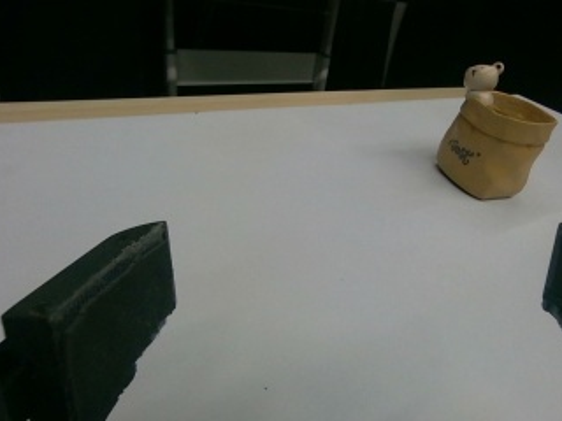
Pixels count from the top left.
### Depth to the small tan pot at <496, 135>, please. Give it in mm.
311

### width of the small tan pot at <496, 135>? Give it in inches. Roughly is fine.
3

